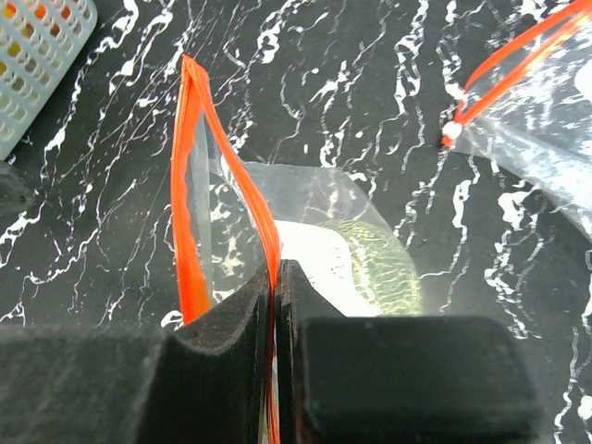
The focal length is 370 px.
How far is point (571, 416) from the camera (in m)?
0.326
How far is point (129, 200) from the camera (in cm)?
37.0
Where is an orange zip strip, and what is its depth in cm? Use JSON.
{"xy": [521, 69], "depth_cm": 33.6}
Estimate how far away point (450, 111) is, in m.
0.395
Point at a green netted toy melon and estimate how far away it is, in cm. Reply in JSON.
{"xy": [383, 268], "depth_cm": 35.6}
